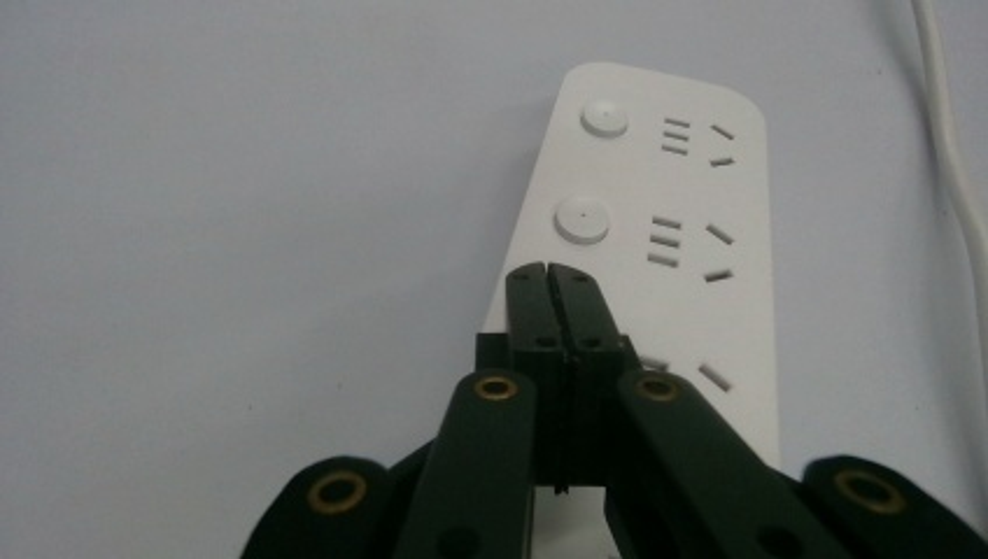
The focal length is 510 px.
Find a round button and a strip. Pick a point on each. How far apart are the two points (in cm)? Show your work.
Round button: pixel (581, 220), depth ≈ 13.1 cm
Strip: pixel (651, 250), depth ≈ 12.9 cm
Gap in the image plane ≈ 1.9 cm
Depth gap = 13.1 − 12.9 = 0.2 cm
Total distance = √(gap in the image plane² + depth gap²) = √(1.9² + 0.2²) = 1.9 cm
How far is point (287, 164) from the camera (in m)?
0.180
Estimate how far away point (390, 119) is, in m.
0.195
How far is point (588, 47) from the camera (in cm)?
22.7
